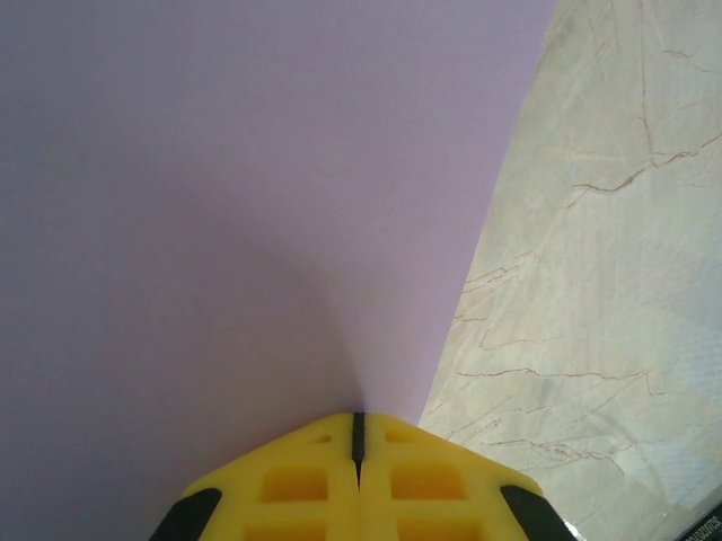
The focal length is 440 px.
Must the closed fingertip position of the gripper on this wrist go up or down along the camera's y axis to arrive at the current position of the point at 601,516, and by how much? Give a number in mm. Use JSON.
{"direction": "down", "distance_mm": 75}

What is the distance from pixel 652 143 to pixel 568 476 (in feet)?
0.388

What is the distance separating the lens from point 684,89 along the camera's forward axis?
11.5 cm

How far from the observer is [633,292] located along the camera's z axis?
0.139 m

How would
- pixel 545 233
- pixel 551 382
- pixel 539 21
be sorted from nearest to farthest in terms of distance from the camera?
pixel 539 21
pixel 545 233
pixel 551 382

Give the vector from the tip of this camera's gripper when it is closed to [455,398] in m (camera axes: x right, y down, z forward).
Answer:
(0.024, -0.004, 0.017)

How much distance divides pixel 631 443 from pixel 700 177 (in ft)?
0.370

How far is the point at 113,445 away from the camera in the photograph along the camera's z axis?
0.069 m

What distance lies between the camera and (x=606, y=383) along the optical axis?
0.152m

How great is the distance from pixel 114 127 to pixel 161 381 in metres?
0.038

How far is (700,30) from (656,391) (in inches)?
5.27

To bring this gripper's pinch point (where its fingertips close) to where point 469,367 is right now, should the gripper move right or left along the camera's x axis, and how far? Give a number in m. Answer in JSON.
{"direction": "right", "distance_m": 0.027}

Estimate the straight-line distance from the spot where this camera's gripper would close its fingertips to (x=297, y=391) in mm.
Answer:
19

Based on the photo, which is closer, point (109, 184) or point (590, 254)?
point (109, 184)

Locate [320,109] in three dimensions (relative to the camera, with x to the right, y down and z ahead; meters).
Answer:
(-0.005, -0.025, 0.067)

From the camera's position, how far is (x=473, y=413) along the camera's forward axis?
0.116 meters

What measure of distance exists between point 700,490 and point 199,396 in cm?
33.3

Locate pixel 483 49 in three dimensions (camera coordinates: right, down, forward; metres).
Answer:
(0.023, -0.040, 0.079)

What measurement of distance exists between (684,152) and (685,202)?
0.72 inches

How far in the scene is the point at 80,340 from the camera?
2.39 inches

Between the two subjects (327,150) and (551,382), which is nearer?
(327,150)

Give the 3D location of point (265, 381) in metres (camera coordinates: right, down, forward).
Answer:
(-0.016, 0.020, 0.080)

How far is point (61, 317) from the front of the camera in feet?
0.192

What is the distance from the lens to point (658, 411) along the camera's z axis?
0.188 metres

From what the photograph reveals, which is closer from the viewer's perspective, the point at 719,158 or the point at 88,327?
the point at 88,327

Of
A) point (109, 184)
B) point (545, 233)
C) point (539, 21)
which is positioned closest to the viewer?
point (109, 184)

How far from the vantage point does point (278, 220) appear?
0.070 m
